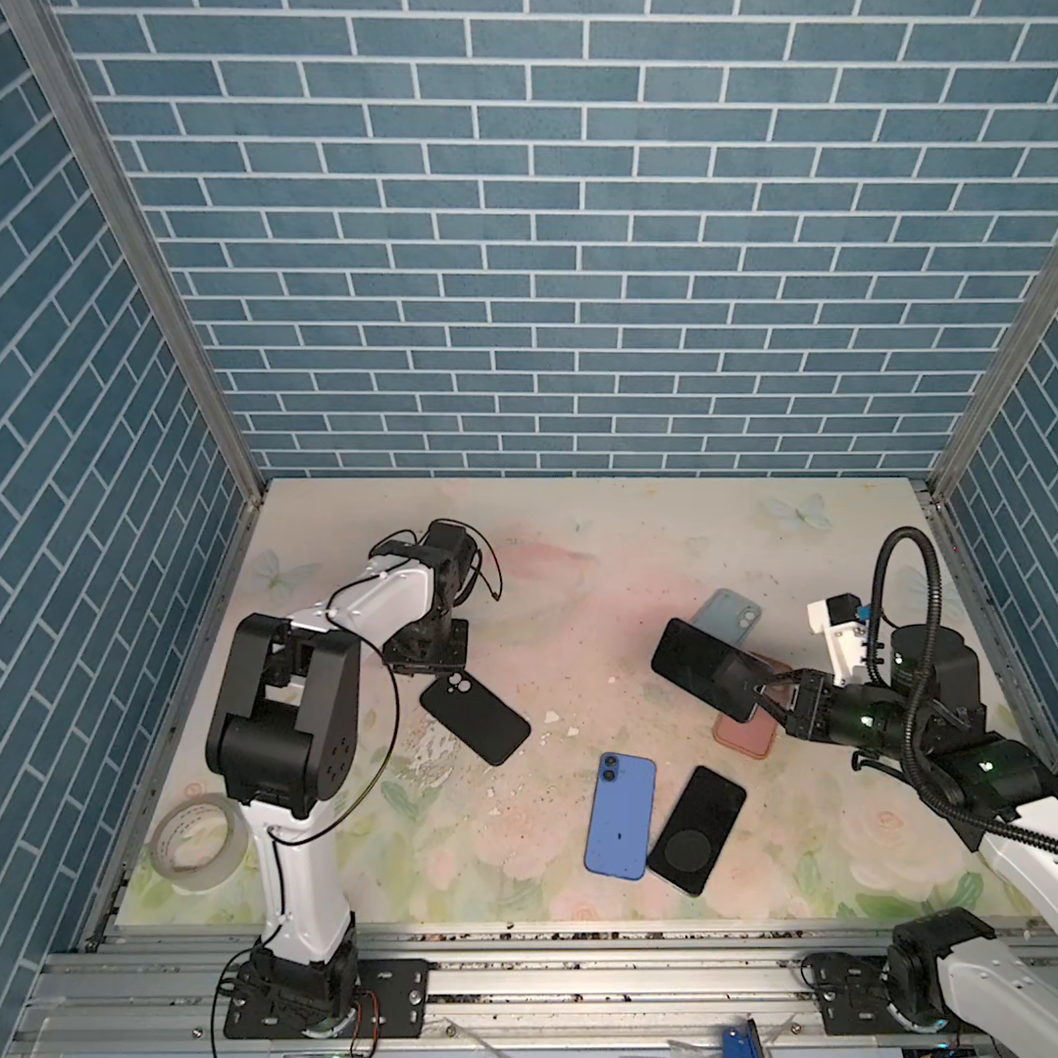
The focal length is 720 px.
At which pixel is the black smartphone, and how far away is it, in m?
(687, 847), 0.849 m
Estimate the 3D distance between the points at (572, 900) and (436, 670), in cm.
30.7
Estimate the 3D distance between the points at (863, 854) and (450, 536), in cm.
61.4
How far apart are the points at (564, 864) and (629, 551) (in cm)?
48.2
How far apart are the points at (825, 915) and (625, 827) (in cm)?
24.1
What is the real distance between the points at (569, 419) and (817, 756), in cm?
61.9
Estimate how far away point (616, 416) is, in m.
1.161
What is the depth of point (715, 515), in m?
1.210
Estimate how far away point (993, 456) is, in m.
1.137
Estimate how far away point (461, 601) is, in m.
0.891
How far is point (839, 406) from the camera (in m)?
1.147
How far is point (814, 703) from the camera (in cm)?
67.0
